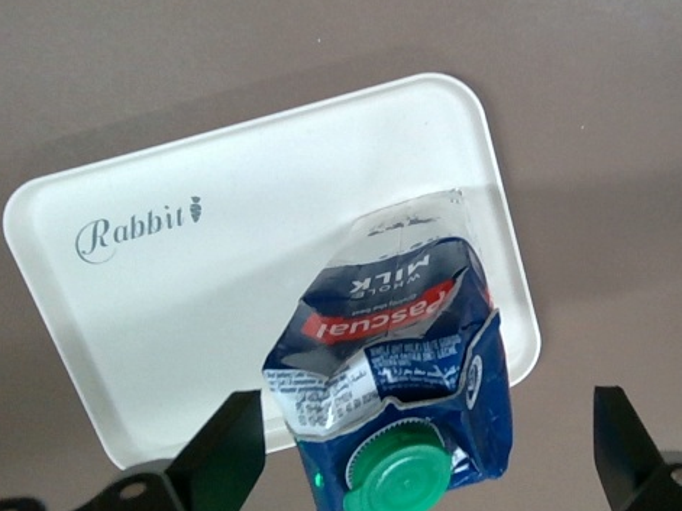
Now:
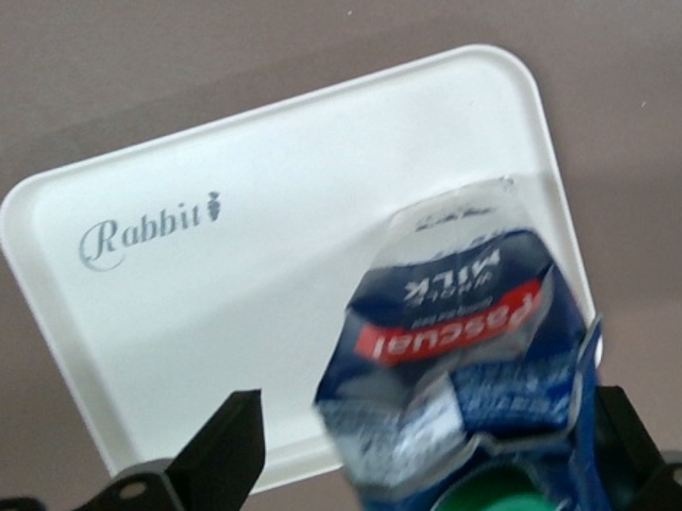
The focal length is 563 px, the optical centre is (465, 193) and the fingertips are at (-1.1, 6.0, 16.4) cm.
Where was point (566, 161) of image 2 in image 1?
[510, 176]
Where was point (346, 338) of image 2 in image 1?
[295, 322]
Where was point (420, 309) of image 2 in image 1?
[361, 300]
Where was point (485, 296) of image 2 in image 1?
[413, 291]
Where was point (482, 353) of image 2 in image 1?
[398, 334]
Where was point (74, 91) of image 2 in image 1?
[72, 105]
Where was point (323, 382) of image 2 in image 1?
[270, 356]
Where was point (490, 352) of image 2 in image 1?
[403, 333]
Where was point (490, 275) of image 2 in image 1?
[419, 275]
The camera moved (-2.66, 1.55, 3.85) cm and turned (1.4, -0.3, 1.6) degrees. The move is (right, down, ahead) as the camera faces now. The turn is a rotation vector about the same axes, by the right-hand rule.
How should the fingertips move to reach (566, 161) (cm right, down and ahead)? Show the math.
Match in image 1: (510, 176)
Lens distortion: small
Without the rotation = (510, 176) rotated by (-1.4, 0.3, -1.6) degrees = (513, 188)
Shift in x = 513 - 566 = -53 px
Pixels from centre = 513 - 465 = 48 px
Depth = (focal length * move right - pixels from centre * move ahead) / shift = (563 * (-2.66) - 48 * 3.85) / (-53) = (-1497.58 - 184.8) / (-53) = -1682.38 / (-53) = 31.7 cm
Right of the camera = (x - centre x) * depth / focal length = (566 - 465) * 31.7 / 563 = 5.7 cm
Down from the camera = (y - centre y) * depth / focal length = (161 - 193) * 31.7 / 563 = -1.8 cm
From the fingertips = (right, down, depth) - fingertips = (5.7, -1.8, 31.7) - (-1.1, 6.0, 16.4) = (6.8, -7.8, 15.3) cm
Is that point where the fingertips would close? no
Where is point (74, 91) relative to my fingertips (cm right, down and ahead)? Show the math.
Match in image 1: (72, 105)
Lens distortion: small
Without the rotation = (72, 105) rotated by (-1.4, 0.3, -1.6) degrees = (76, 130)
Shift in y = 130 - 91 = 39 px
Pixels from centre = 130 - 193 = -63 px
Depth = (focal length * move down - pixels from centre * move ahead) / shift = (563 * 1.55 - (-63) * 3.85) / 39 = (872.65 - (-242.55)) / 39 = 1115.2 / 39 = 28.6 cm
Right of the camera ~ -20.1 cm
Down from the camera ~ -5.3 cm
From the fingertips = (right, down, depth) - fingertips = (-20.1, -5.3, 28.6) - (-1.1, 6.0, 16.4) = (-19.0, -11.3, 12.2) cm
Is that point where the fingertips would close? no
